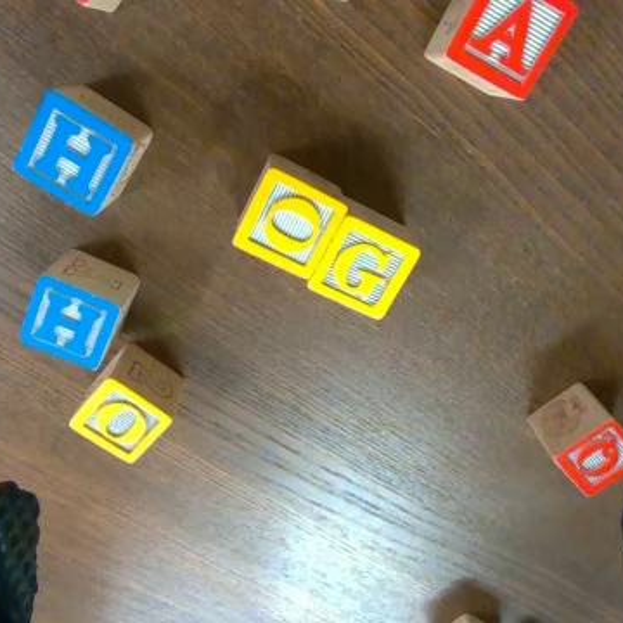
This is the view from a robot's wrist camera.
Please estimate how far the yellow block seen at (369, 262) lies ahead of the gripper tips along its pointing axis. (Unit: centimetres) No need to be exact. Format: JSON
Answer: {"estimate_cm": 12}
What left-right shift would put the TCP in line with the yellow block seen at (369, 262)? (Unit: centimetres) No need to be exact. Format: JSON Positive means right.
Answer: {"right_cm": 2}
